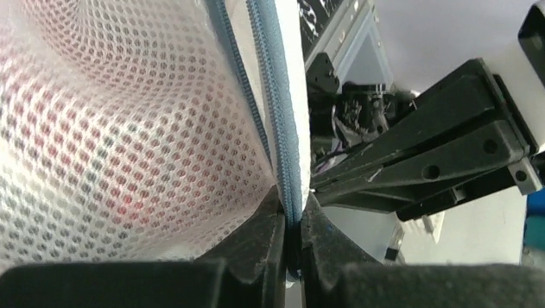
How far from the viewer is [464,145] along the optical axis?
7.51 inches

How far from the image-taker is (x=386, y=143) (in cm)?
21.2

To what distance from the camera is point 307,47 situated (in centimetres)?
52.1

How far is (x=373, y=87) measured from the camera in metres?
0.420

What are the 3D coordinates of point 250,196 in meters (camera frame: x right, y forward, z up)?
(-0.009, 0.158, -0.018)

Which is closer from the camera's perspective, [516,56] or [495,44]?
[516,56]

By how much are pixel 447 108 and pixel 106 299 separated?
200 mm

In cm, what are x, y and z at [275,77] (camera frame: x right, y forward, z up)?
(0.1, 9.8, 2.0)

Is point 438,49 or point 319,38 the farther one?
point 438,49

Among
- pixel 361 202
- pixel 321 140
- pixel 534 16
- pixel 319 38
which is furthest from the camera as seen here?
pixel 319 38

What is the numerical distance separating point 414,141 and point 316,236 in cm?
13.7

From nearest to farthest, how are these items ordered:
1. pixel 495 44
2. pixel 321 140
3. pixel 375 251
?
1. pixel 321 140
2. pixel 495 44
3. pixel 375 251

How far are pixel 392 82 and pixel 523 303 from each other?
2.651 feet

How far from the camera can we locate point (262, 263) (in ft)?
0.232

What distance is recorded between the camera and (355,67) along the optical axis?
642mm

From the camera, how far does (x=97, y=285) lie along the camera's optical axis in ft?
0.110

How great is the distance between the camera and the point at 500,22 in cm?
56.3

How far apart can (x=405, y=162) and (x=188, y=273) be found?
19.0 centimetres

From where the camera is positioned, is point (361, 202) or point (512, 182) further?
point (361, 202)

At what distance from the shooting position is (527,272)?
3.2 cm

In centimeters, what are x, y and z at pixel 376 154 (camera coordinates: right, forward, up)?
(6.0, 21.3, 0.0)

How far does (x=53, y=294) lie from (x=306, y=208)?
8.3cm

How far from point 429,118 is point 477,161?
34mm
